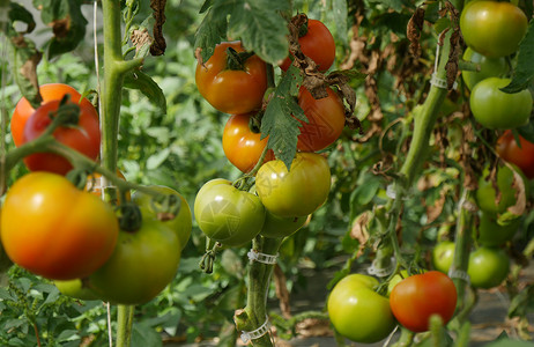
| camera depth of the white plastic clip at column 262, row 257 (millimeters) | 970 |
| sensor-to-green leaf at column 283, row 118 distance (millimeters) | 801 |
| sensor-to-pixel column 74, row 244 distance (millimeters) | 624 |
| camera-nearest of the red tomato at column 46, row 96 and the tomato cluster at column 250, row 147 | red tomato |
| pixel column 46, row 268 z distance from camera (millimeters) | 631 |
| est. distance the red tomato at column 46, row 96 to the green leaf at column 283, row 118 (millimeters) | 189 |
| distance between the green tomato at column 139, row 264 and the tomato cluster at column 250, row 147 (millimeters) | 245 |
